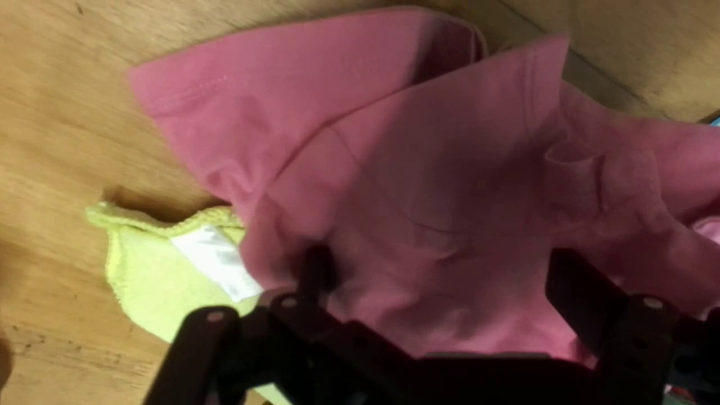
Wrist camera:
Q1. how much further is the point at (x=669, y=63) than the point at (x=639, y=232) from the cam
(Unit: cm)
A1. I'd say 2.4 centimeters.

